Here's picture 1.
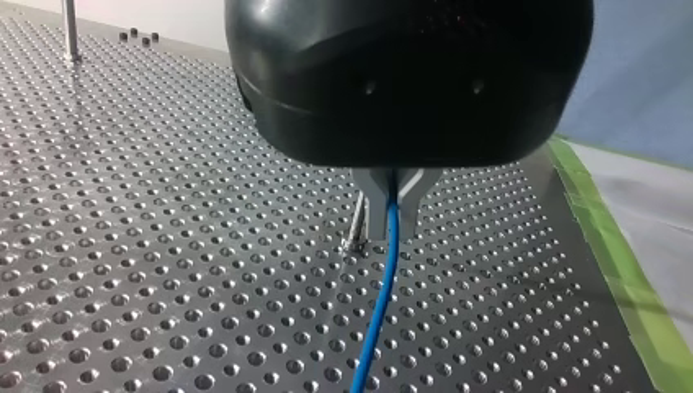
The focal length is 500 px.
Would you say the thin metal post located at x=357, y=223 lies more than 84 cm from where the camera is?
Nope.
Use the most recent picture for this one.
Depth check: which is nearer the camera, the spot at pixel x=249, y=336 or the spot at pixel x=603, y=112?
spot at pixel x=249, y=336
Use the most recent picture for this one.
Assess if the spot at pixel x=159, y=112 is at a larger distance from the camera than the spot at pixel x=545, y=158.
Nope.
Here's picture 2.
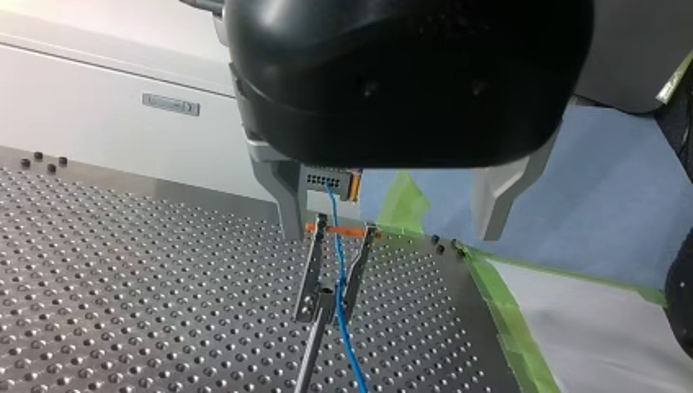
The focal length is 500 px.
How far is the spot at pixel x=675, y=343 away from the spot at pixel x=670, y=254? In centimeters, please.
28.7
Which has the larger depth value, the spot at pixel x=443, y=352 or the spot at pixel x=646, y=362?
spot at pixel x=646, y=362
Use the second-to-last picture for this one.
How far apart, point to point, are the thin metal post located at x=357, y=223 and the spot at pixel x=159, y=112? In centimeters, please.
25.8
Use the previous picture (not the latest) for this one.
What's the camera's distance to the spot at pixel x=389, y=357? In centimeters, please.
27.4
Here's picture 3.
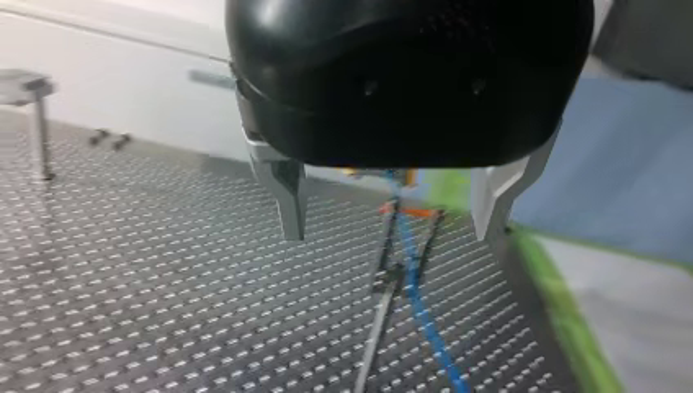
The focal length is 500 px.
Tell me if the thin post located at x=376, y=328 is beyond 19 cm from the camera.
Yep.
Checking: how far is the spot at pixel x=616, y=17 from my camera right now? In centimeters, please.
107.5
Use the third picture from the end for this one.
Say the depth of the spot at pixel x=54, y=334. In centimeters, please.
24.3
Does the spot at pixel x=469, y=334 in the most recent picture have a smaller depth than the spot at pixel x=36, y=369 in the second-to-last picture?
Nope.
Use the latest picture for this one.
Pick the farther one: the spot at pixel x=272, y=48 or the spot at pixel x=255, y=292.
spot at pixel x=255, y=292
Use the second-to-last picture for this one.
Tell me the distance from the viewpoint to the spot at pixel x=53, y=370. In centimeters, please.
33.6
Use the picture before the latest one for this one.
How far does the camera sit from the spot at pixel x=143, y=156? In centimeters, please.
106.3
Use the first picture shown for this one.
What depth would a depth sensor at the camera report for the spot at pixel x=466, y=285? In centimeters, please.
34.9
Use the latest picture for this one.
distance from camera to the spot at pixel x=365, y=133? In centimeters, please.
9.8
